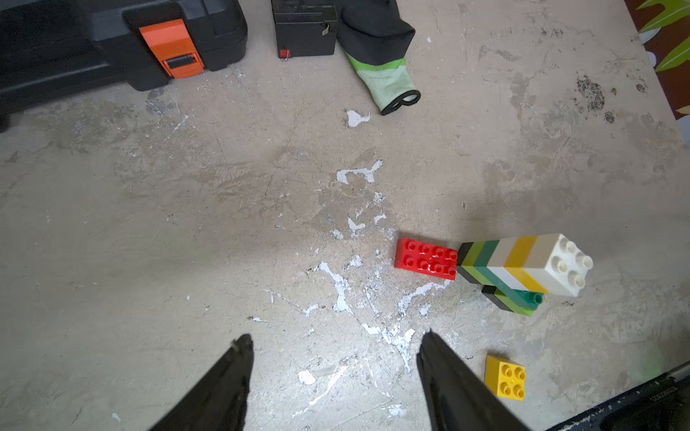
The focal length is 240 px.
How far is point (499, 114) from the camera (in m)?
0.339
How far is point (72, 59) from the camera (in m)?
0.205
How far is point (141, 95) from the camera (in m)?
0.260
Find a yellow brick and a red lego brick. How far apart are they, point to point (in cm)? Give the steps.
Yellow brick: pixel (506, 374), depth ≈ 25.6 cm
Red lego brick: pixel (422, 258), depth ≈ 26.2 cm
Difference across the image ≈ 14.4 cm
Depth difference = 26.2 − 25.6 = 0.6 cm
Total distance = √(difference across the image² + depth difference²) = √(14.4² + 0.6²) = 14.4 cm
